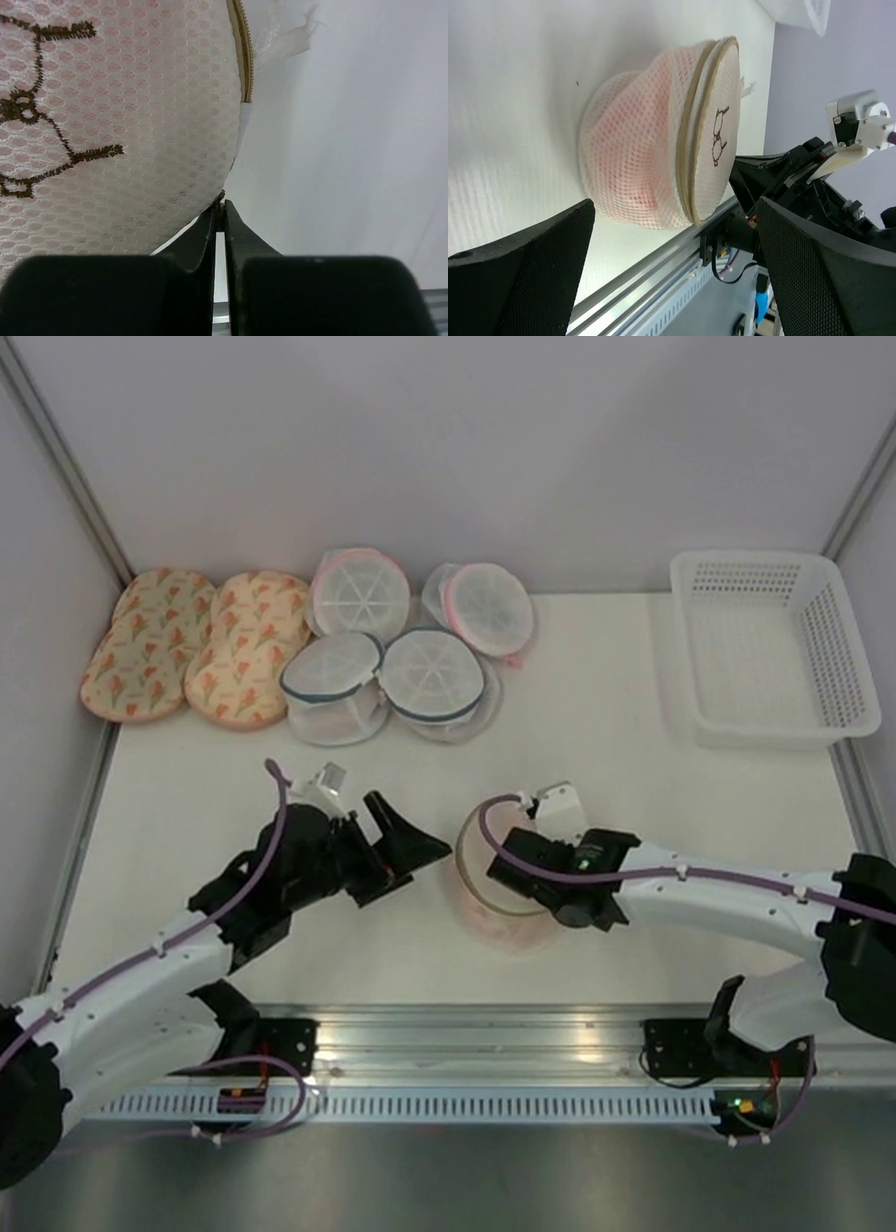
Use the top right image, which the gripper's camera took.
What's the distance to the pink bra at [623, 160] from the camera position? The pink bra at [623, 160] sits about 215 mm away.
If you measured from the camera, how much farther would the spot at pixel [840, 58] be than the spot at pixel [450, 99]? My estimate is 474 mm.
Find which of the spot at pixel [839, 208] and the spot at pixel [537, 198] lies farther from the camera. Looks like the spot at pixel [839, 208].
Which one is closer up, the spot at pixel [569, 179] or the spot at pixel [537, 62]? Closer: the spot at pixel [537, 62]
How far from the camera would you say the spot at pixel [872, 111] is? 199 mm.
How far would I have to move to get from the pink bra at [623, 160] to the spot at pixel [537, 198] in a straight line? Just about 73 mm.
